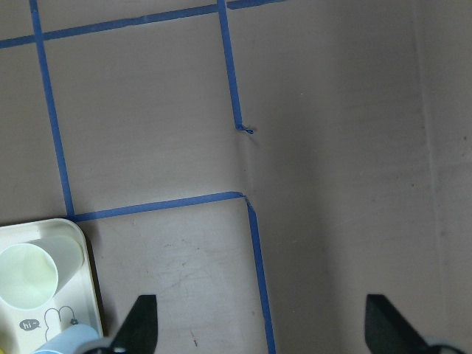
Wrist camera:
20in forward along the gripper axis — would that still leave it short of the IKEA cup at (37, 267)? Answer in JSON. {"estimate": false}
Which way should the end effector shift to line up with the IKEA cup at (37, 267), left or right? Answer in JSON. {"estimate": "left"}
